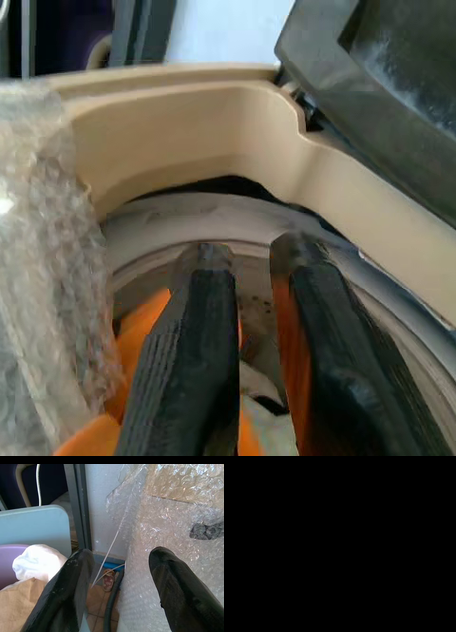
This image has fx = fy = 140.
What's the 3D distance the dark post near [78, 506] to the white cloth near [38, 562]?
529 mm
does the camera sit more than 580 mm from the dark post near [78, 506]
yes
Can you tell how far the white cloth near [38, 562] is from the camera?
326 mm
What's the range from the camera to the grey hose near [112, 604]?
851 mm
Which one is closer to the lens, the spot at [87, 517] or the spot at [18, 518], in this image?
the spot at [18, 518]
